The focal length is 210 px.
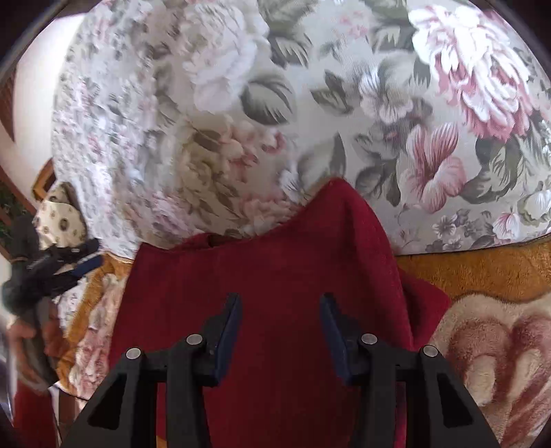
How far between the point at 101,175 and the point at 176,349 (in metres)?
0.461

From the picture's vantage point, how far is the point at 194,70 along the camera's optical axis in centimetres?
14.8

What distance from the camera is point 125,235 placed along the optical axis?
374 mm

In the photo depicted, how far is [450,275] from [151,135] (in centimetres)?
36.1

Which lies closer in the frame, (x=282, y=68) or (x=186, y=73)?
(x=282, y=68)

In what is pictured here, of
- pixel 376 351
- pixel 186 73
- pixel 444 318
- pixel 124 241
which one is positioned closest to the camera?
pixel 376 351

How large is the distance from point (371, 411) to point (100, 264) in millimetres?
353

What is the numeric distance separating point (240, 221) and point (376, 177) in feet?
0.462

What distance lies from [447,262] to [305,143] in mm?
164

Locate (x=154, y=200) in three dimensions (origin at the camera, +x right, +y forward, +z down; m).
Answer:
(-0.174, 0.260, -0.062)

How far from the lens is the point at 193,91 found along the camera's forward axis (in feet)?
0.528

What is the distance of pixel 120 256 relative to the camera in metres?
0.480

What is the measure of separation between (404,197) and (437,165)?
0.126 ft

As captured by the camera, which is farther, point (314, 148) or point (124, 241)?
point (124, 241)

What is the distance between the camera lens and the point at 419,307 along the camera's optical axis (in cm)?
11.7

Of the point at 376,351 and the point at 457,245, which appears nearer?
the point at 376,351

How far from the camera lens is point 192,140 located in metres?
0.188

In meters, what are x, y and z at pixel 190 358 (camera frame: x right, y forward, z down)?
(-0.031, 0.064, 0.041)

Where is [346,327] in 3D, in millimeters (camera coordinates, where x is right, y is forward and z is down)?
(28, 79, 34)

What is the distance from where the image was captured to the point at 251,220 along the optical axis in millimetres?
214

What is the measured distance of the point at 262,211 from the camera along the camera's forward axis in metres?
0.202

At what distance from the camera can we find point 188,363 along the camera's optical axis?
61 mm

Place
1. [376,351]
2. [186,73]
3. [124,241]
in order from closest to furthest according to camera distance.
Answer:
1. [376,351]
2. [186,73]
3. [124,241]
